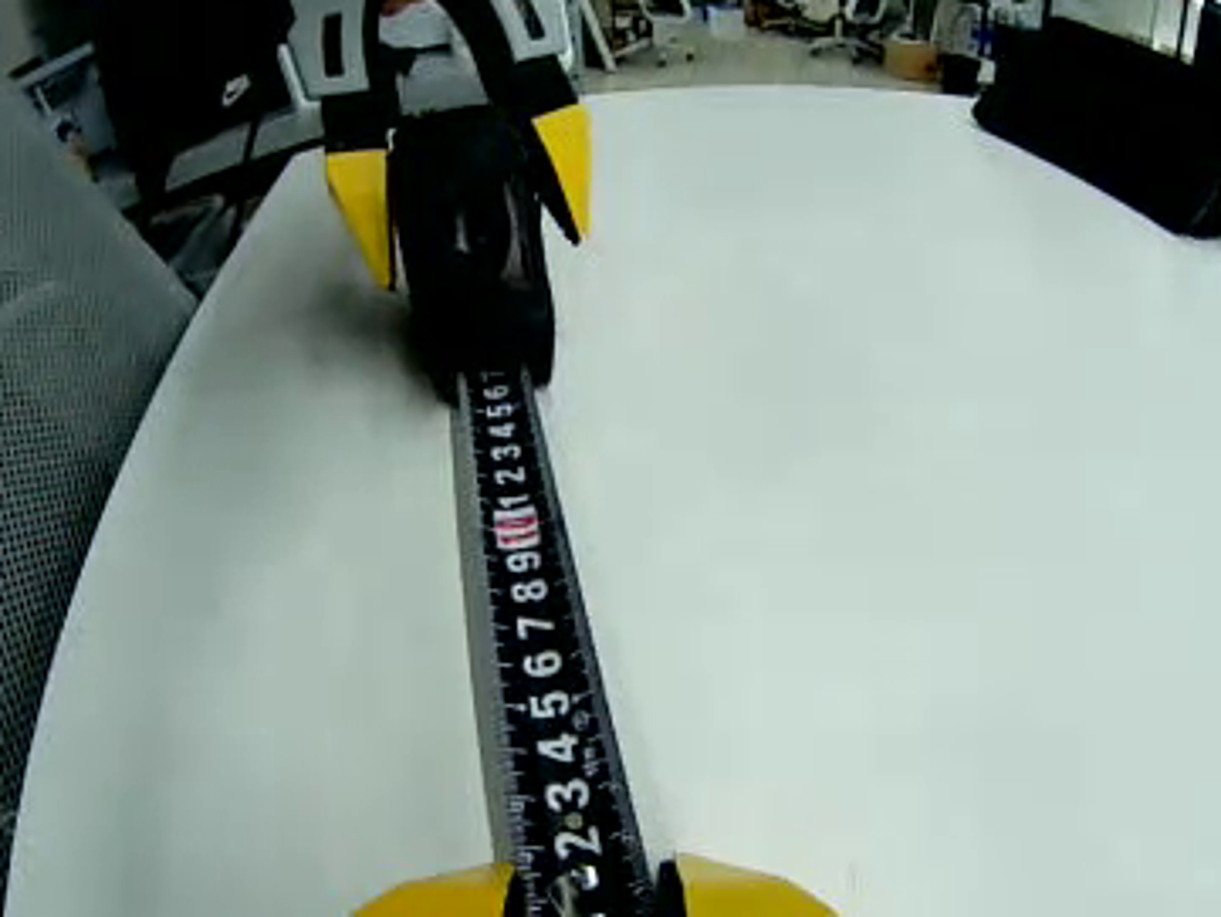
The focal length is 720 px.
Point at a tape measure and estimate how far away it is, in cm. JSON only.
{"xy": [580, 857], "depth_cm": 12.2}
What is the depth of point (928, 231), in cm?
30.6
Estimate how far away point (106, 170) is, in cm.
91.2
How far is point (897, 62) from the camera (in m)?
3.279
